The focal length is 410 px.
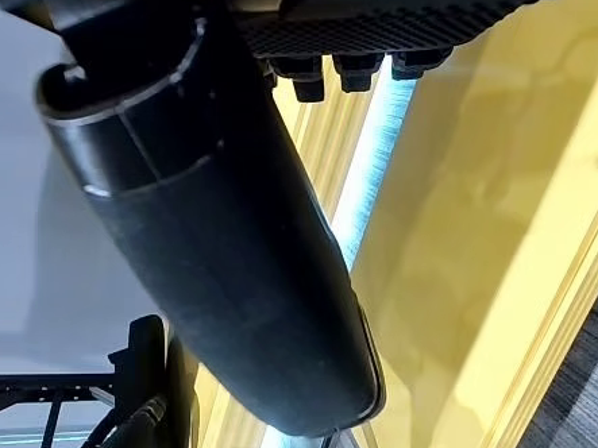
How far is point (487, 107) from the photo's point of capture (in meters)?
0.623

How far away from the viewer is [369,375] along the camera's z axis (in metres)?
0.095

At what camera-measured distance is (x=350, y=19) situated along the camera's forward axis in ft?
0.211

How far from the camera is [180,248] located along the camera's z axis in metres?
0.066

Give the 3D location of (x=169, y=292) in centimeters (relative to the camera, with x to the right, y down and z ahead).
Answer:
(-2.2, 1.1, 7.1)

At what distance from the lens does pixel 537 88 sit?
54.6 cm

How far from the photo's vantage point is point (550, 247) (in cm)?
49.9

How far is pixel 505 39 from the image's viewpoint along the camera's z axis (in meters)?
0.608

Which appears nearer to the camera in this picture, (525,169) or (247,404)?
(247,404)

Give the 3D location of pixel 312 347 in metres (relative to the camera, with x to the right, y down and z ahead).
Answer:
(0.003, 0.024, 0.081)

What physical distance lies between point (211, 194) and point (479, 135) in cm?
65.8

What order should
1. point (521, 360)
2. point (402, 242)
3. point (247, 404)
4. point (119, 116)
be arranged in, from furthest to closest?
point (402, 242)
point (521, 360)
point (247, 404)
point (119, 116)

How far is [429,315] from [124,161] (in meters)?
0.686

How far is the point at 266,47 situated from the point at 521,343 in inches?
22.10

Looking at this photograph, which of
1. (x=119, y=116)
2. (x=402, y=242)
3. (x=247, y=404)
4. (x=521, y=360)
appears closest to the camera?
(x=119, y=116)

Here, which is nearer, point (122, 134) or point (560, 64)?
point (122, 134)

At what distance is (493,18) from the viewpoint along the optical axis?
6.4cm

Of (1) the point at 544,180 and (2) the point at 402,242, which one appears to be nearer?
(1) the point at 544,180

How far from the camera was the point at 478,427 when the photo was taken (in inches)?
22.23

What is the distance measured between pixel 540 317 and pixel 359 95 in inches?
15.44

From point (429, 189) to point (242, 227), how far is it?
27.63 inches

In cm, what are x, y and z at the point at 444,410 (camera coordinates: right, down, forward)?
(22.2, 28.2, 62.7)

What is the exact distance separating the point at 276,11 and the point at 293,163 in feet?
0.079
